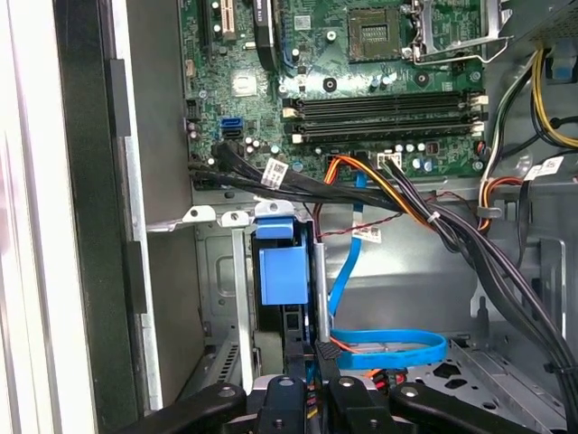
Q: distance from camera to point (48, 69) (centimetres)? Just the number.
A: 32.1
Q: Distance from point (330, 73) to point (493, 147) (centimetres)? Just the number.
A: 14.6
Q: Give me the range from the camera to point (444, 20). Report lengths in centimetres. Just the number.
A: 29.1
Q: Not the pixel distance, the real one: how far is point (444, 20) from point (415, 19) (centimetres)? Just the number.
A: 2.5
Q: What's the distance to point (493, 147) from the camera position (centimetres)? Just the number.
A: 29.0
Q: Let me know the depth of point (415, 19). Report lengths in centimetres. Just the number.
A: 28.7
